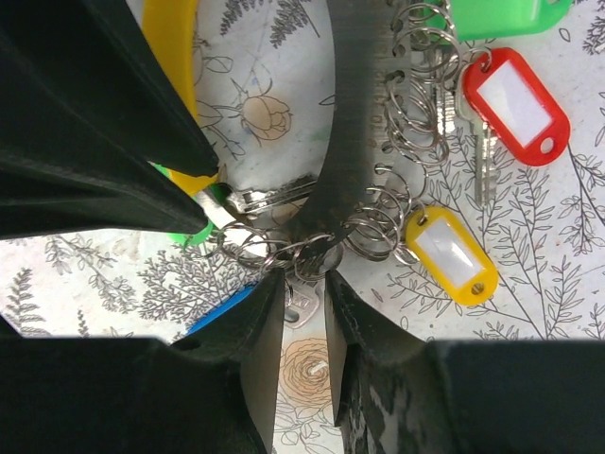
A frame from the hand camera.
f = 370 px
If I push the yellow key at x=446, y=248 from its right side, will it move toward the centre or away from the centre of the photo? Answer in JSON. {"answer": "toward the centre"}
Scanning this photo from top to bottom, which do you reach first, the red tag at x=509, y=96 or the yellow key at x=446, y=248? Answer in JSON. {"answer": "the red tag"}
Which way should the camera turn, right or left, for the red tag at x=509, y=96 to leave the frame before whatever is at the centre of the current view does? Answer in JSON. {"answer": "left"}
